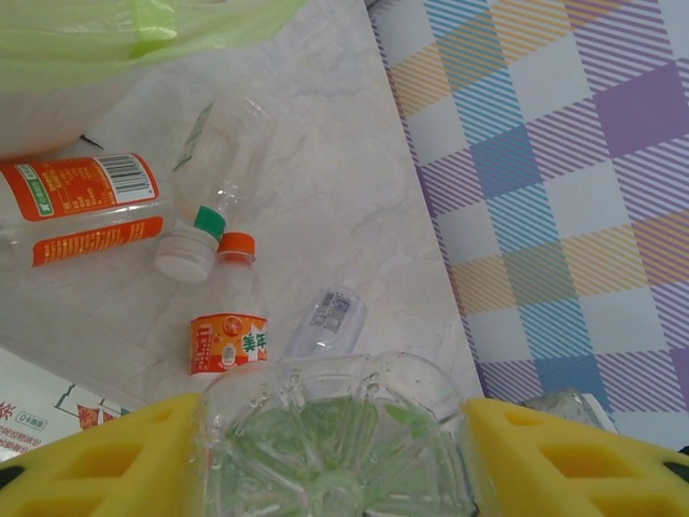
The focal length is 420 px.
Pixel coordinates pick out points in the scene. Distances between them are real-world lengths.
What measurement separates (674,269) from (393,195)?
0.374 meters

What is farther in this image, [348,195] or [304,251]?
[348,195]

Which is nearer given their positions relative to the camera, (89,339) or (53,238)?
(53,238)

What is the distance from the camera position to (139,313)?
12.05 inches

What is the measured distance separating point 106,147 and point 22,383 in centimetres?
18.7

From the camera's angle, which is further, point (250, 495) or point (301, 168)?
point (301, 168)

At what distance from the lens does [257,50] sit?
1.512 ft

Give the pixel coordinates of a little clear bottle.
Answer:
(328, 318)

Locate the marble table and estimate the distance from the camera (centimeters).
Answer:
(345, 194), 52.1 centimeters

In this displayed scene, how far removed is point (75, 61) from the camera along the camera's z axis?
0.128 metres

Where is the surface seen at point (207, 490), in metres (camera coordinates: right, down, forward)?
(-0.025, 0.045, 0.081)

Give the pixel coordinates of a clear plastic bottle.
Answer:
(334, 452)

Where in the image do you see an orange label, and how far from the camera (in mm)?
(228, 323), 297 mm

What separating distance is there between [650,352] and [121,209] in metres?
0.658

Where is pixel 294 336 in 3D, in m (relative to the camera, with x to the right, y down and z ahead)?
(-0.041, 0.071, 0.394)

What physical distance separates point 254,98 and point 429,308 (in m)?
0.364

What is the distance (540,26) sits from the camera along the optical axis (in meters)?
0.570

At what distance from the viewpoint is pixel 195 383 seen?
325 mm

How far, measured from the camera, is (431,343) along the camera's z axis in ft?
1.947

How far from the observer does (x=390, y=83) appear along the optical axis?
71.6 centimetres

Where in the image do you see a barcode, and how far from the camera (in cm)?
(128, 178), 25.8 cm

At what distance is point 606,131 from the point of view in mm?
549
